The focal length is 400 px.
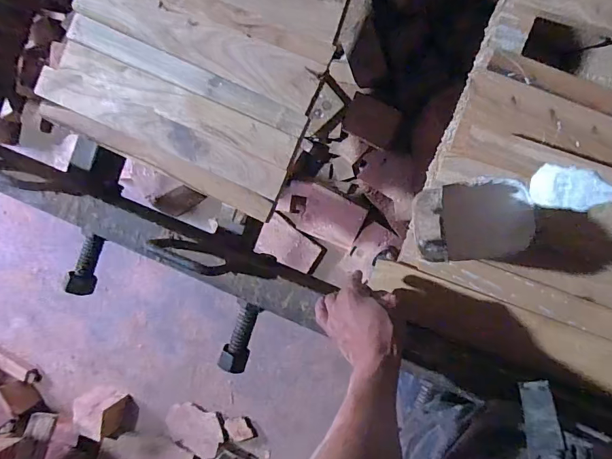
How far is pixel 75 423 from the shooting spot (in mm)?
1648

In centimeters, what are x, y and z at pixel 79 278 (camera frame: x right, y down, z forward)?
(-38.5, 8.4, 74.7)

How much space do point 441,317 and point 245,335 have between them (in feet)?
1.023

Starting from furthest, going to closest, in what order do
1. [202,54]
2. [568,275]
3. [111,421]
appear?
[111,421] > [202,54] > [568,275]

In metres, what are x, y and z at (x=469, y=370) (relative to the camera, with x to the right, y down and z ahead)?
(0.236, 0.202, 0.561)

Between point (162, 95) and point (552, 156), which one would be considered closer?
point (552, 156)

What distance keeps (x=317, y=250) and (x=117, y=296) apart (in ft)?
2.743

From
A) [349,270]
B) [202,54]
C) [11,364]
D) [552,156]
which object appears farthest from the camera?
[11,364]

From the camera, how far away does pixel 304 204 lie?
4.479 feet

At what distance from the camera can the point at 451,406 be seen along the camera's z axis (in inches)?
20.34

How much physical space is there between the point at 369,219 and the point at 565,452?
0.977m

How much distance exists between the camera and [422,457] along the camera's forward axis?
1.536ft

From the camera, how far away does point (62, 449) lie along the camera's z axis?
1618 mm

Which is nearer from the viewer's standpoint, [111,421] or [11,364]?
[111,421]

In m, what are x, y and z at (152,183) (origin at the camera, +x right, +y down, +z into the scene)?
(-0.534, -0.166, 1.503)

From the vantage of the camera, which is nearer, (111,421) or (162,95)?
(162,95)

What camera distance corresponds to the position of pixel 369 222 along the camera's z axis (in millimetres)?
1278

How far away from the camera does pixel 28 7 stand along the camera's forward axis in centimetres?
91.9

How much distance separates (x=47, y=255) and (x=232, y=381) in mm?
991

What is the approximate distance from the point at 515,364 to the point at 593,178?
291 millimetres

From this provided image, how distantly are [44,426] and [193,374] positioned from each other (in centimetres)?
54.2

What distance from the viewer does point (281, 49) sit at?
65.6 cm

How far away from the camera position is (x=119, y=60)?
744 millimetres
